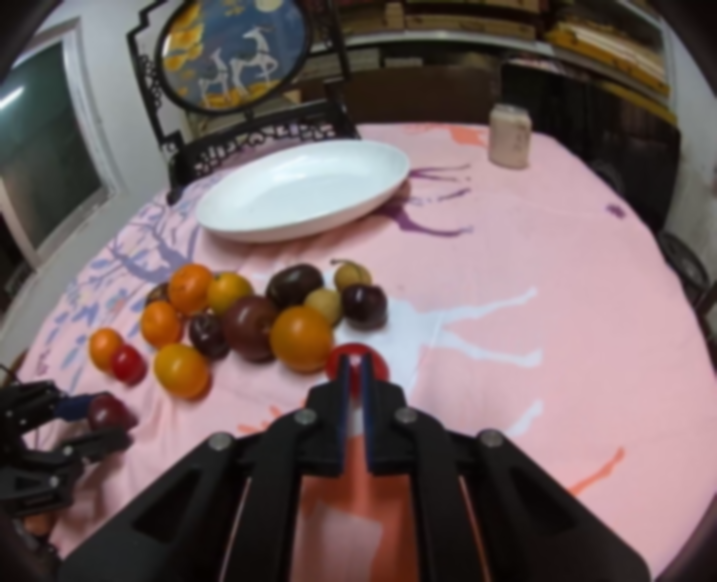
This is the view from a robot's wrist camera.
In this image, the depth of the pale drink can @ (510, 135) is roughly 0.292m.
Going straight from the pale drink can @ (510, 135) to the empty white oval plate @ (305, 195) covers 0.293m.
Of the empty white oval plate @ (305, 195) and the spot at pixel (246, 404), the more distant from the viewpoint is the empty white oval plate @ (305, 195).
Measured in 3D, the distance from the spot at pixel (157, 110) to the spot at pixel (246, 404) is 0.583m.
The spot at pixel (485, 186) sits 0.283m from the camera.
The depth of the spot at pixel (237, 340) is 0.151m.
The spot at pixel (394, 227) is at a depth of 0.248m.
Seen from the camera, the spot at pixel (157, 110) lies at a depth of 0.352m.
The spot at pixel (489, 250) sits 0.205m from the camera.
